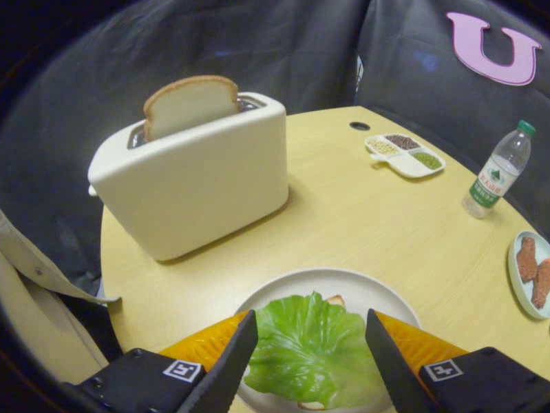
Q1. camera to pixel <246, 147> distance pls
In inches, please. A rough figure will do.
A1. 8 in

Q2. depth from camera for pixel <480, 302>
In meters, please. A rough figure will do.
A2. 0.18 m

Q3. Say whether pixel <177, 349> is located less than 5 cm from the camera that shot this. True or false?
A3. false

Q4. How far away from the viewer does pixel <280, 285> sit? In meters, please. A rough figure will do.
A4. 0.21 m

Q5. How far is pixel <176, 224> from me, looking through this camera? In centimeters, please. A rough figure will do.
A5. 23 cm

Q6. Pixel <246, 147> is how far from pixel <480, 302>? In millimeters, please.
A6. 371 mm

